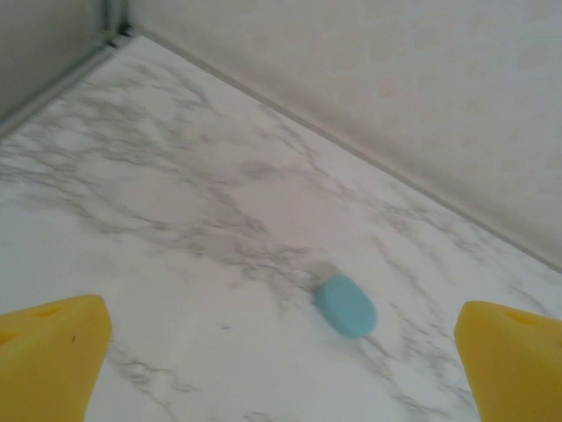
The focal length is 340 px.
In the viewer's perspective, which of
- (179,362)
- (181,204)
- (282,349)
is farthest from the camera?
(181,204)

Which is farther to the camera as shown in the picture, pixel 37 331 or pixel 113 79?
pixel 113 79

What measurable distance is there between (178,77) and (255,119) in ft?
0.343

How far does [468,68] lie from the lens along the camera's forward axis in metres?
0.365

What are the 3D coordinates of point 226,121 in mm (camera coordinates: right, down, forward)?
(-62, -104, 404)

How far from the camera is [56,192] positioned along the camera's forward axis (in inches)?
11.29

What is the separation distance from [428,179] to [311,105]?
200 mm

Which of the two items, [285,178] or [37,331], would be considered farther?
[285,178]

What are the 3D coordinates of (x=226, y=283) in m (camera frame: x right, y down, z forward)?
(-0.047, 0.064, 0.303)

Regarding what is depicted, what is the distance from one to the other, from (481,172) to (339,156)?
19.6cm

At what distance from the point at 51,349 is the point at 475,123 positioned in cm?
46.2

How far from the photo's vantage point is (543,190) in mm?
449

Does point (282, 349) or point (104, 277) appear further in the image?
point (282, 349)

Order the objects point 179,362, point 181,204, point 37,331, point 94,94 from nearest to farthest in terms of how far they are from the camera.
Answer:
point 37,331
point 179,362
point 181,204
point 94,94

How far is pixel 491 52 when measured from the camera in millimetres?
348

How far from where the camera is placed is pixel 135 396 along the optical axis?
0.774ft

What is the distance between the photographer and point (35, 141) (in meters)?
0.302

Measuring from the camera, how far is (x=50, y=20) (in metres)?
0.361

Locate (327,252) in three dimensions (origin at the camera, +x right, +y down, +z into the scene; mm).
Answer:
(51, 45, 362)

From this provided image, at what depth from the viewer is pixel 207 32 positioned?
1.417ft

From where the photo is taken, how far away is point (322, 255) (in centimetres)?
35.8

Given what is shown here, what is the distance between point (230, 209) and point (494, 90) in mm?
317

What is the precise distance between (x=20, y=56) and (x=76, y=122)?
0.092 meters
